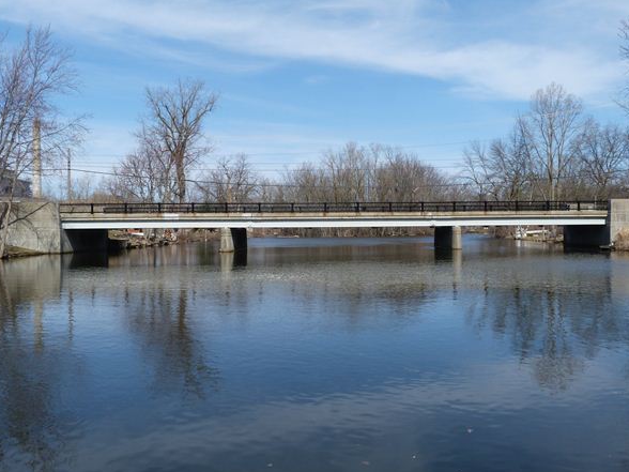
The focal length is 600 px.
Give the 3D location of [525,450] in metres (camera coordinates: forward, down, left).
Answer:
(6.64, 2.39, -2.36)

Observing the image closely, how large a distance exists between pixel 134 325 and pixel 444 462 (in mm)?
9850

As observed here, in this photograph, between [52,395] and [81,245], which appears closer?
[52,395]

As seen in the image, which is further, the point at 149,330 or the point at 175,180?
the point at 175,180

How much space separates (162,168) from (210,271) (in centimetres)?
3846

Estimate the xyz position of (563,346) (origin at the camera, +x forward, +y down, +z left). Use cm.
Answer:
(1174, 217, -490)

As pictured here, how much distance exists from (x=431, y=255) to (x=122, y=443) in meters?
38.4

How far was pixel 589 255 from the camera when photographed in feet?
131

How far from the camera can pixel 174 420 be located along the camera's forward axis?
768cm

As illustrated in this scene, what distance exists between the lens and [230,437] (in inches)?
280

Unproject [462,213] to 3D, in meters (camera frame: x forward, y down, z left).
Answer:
(46.90, -1.76, -11.65)

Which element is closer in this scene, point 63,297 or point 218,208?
point 63,297

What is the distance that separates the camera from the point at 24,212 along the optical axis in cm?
4367

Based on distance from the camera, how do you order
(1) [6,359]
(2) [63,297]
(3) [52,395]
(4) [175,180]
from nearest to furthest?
(3) [52,395], (1) [6,359], (2) [63,297], (4) [175,180]

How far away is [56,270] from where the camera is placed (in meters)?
31.0

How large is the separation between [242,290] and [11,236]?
30.1 meters

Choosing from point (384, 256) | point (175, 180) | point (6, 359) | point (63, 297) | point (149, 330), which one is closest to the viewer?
point (6, 359)

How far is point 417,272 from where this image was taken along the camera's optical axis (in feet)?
94.0

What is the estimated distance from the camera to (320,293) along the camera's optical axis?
20.6m

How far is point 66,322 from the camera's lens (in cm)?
1491

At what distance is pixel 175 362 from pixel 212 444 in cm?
400

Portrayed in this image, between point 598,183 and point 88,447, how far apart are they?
77817mm

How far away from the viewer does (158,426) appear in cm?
747
